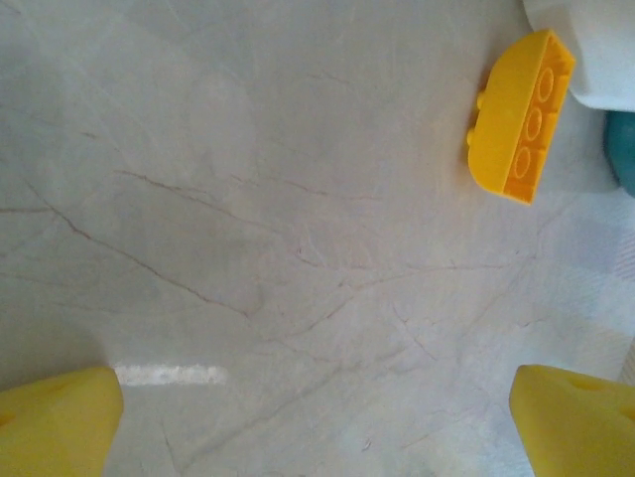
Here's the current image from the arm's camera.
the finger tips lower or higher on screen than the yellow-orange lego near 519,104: lower
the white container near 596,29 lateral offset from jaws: 4.3 inches to the right
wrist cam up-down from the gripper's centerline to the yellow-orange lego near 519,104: 2.1 inches up
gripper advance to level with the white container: 4.0 inches
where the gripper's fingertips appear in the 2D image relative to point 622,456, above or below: above
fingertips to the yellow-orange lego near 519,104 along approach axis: 3.5 inches
